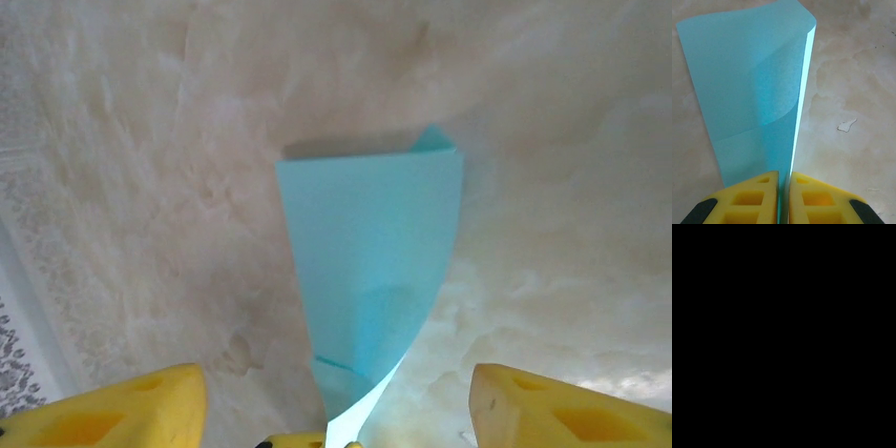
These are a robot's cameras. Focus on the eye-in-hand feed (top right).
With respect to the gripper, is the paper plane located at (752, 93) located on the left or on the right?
left
